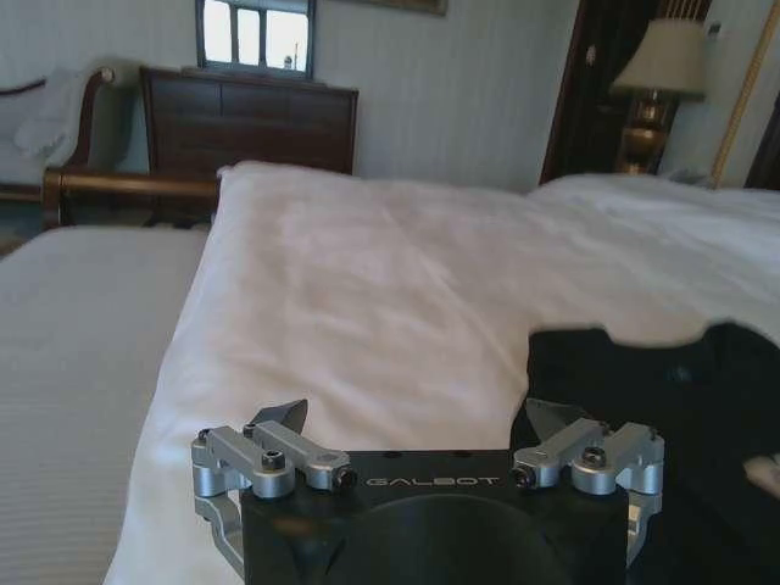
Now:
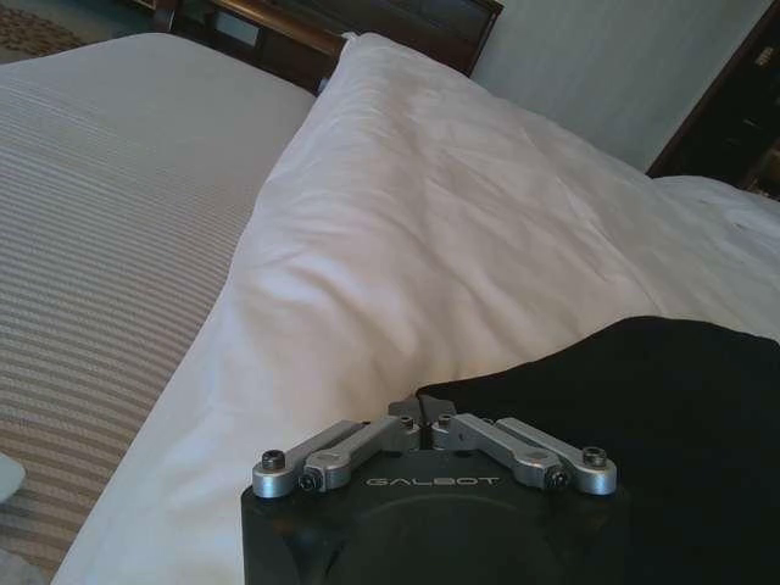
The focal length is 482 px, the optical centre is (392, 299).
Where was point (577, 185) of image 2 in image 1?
[432, 247]
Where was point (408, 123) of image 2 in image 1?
[275, 250]
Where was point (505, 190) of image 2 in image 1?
[364, 281]
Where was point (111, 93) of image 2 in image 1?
[16, 310]
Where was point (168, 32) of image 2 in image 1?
[60, 225]
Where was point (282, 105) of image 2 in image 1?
[179, 256]
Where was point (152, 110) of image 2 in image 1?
[58, 311]
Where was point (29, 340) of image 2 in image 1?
out of view
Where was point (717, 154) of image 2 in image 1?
[591, 142]
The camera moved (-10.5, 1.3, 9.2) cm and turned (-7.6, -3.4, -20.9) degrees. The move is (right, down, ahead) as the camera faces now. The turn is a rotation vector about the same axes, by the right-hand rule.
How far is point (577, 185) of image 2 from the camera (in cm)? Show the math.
Match in image 1: (432, 247)
Lens distortion: small
Without the rotation = (432, 247) rotated by (7.6, 3.4, 20.9) degrees = (490, 205)
Disparity in x = 490 - 577 = -87 px
Pixels from centre = 490 - 392 = 98 px
Depth = (focal length * move right - pixels from centre * move ahead) / disparity = (482 * (-10.5) - 98 * 9.2) / (-87) = (-5061 - 901.6) / (-87) = -5962.6 / (-87) = 68.5 cm
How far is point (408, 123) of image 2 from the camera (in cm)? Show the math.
Match in image 1: (275, 250)
Lens distortion: small
Without the rotation = (275, 250) rotated by (7.6, 3.4, 20.9) degrees = (339, 152)
Disparity in x = 339 - 408 = -69 px
Pixels from centre = 339 - 392 = -53 px
Depth = (focal length * move right - pixels from centre * move ahead) / disparity = (482 * (-10.5) - (-53) * 9.2) / (-69) = (-5061 - (-487.6)) / (-69) = -4573.4 / (-69) = 66.3 cm
